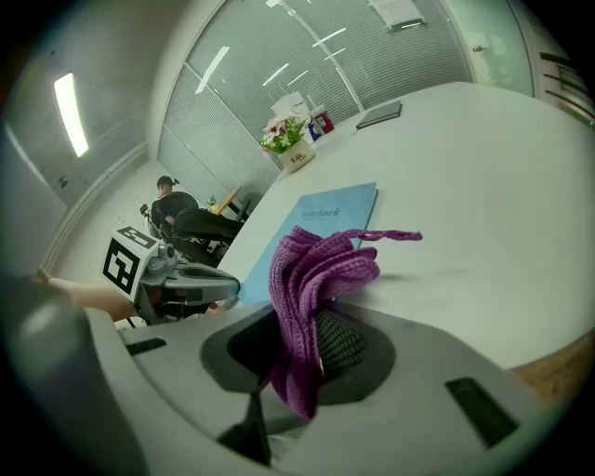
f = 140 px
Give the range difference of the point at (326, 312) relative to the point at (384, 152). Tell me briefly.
Looks like -13.5 centimeters.
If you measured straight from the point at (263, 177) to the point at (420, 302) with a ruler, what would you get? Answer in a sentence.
I get 209.0 centimeters.
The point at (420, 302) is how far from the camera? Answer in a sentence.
The camera is 7.4 centimeters from the point at (420, 302).
